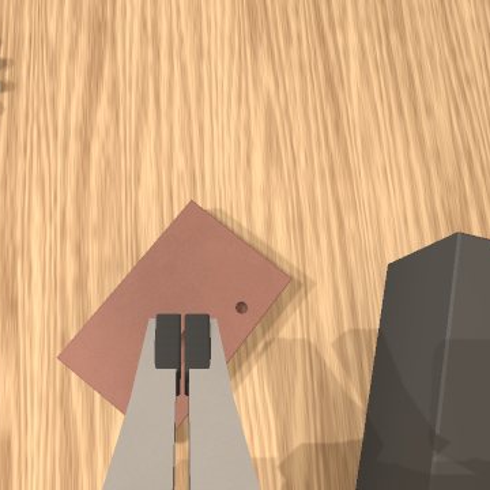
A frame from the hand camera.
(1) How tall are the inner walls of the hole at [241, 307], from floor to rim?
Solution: 0.006 m.
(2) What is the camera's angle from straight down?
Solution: 15°.
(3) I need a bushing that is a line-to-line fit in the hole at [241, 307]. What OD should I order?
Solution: 0.005 m.
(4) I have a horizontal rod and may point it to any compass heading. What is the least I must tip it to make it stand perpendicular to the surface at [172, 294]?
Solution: 90°.
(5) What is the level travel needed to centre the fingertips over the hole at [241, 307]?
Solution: 0.026 m.
